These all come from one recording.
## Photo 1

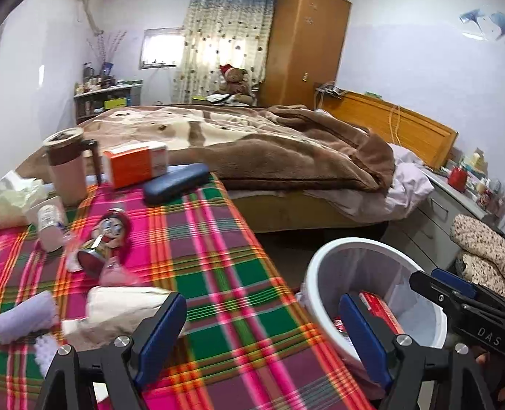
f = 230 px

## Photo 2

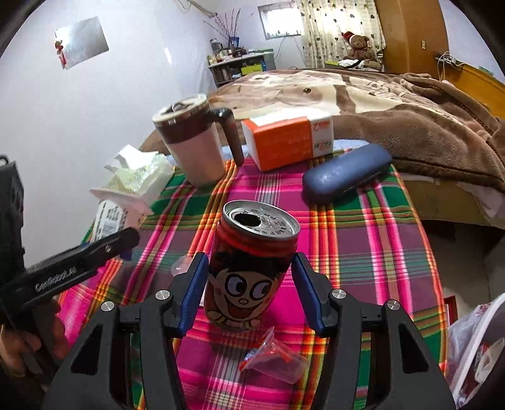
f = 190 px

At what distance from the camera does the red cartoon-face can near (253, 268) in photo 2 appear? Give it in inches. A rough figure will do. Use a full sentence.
Measured from the camera, the red cartoon-face can near (253, 268) in photo 2 is 4 in away.
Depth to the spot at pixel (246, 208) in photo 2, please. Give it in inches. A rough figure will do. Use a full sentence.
The range from the camera to the spot at pixel (246, 208) in photo 2 is 5 in.
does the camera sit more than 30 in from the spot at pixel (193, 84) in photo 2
Yes.
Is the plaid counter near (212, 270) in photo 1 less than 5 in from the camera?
No.
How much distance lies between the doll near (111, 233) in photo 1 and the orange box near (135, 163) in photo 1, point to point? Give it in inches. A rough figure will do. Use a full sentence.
As the crow flies, the doll near (111, 233) in photo 1 to the orange box near (135, 163) in photo 1 is 8 in.
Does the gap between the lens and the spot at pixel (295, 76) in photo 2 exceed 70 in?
No.
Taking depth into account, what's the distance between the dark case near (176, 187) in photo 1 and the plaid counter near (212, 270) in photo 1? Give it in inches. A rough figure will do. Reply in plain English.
Straight-line distance, the dark case near (176, 187) in photo 1 to the plaid counter near (212, 270) in photo 1: 7 in.
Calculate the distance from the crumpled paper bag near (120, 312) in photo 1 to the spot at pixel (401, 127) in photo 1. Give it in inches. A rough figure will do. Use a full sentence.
The distance of the crumpled paper bag near (120, 312) in photo 1 from the spot at pixel (401, 127) in photo 1 is about 63 in.
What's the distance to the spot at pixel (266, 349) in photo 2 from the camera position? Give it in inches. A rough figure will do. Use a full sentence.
The spot at pixel (266, 349) in photo 2 appears at a camera distance of 4 in.
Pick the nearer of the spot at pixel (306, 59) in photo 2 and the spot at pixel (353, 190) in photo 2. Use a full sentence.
Depth-wise, of the spot at pixel (306, 59) in photo 2 and the spot at pixel (353, 190) in photo 2, the nearer is the spot at pixel (353, 190) in photo 2.
